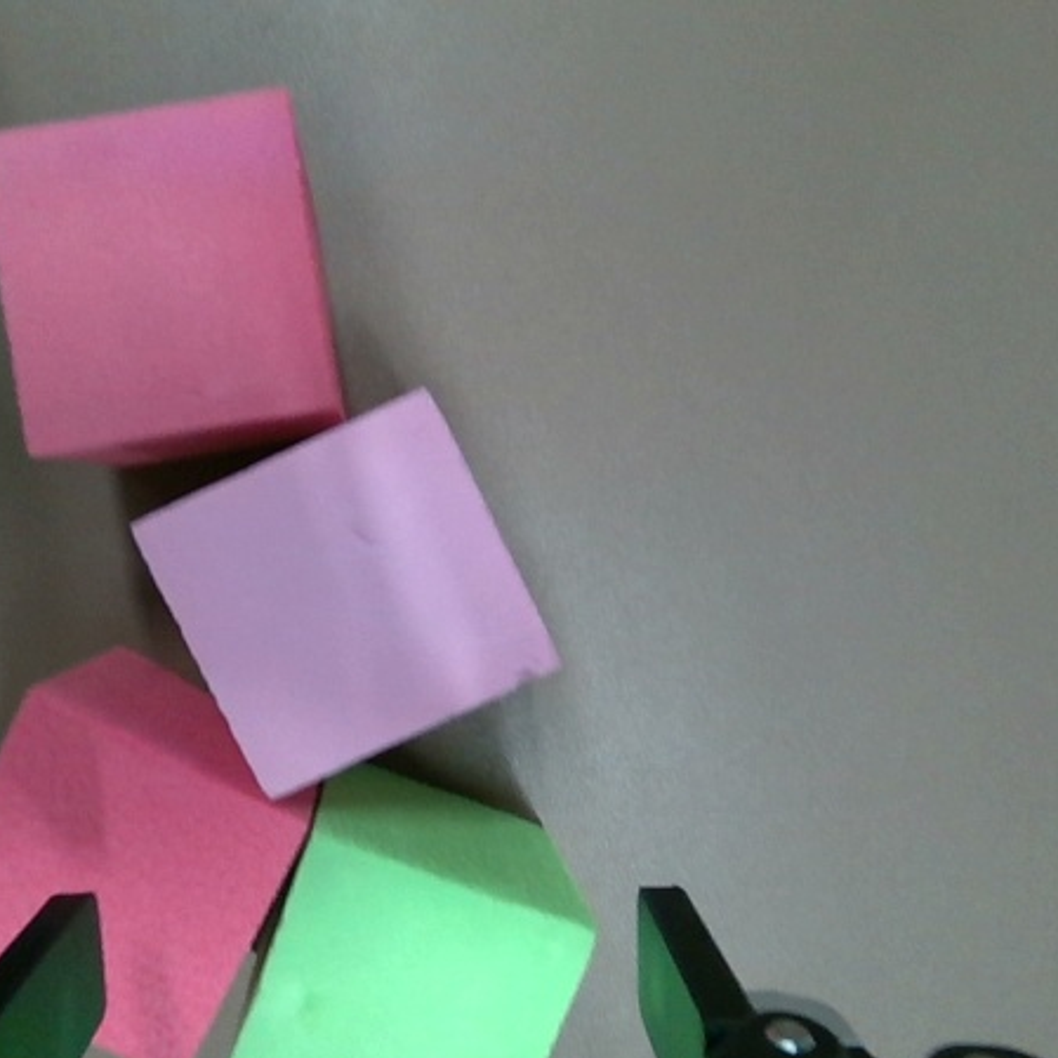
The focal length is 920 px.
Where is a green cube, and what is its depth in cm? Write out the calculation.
Pixel: (415, 967)
Opposite edges: (279, 925), (562, 1023)
Apparent size = √((562 - 279)² + (1023 - 925)²) = 299 px
True size ≈ 5.8 cm
Depth = focal length × true size / apparent size = 920 × 5.8 / 299 = 17.8 cm
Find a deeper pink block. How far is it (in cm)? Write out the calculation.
Pixel: (154, 272)
Opposite edges: (4, 308), (320, 256)
Apparent size = √((320 - 4)² + (308 - 256)²) = 320 px
True size ≈ 5.9 cm
Depth = focal length × true size / apparent size = 920 × 5.9 / 320 = 17.0 cm
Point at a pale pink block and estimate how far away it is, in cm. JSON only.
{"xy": [345, 592], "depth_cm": 17.2}
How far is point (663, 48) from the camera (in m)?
0.226
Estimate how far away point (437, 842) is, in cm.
19.5
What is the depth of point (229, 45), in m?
0.222
